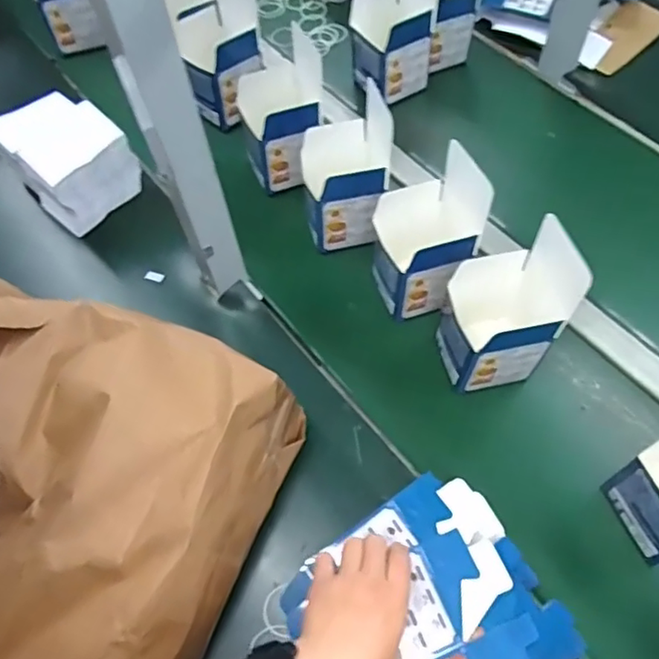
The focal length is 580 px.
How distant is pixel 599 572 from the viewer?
542 millimetres

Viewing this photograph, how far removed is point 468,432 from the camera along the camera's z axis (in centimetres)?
60.3

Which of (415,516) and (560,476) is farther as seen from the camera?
(560,476)

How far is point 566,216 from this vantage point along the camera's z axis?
0.833 meters

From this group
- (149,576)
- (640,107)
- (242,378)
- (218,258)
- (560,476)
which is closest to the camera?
(149,576)

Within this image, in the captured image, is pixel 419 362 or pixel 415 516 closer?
pixel 415 516

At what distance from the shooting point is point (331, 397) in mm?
624

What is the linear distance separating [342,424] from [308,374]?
74mm

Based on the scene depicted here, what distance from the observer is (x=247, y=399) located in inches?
18.84

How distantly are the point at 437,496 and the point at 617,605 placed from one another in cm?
20.1

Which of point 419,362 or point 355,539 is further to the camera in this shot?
point 419,362

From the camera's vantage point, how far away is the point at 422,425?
0.610 m

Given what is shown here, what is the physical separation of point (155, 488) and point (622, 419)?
0.452 m

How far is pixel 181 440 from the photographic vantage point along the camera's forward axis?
47.3 cm

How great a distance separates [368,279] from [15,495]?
1.415 feet

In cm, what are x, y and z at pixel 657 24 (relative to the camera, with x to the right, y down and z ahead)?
(48.0, -44.6, 85.1)

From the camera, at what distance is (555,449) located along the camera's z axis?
0.580 m

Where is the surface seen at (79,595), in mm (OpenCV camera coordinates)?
(-188, 200, 437)

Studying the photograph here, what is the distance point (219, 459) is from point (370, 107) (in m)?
0.432

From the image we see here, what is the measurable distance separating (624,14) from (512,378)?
641mm

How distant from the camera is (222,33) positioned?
2.610 ft

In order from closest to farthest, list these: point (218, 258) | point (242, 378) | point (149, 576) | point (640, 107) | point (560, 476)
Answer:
point (149, 576)
point (242, 378)
point (560, 476)
point (218, 258)
point (640, 107)

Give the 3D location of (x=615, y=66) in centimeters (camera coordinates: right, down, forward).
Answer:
(40.4, -37.1, 82.3)
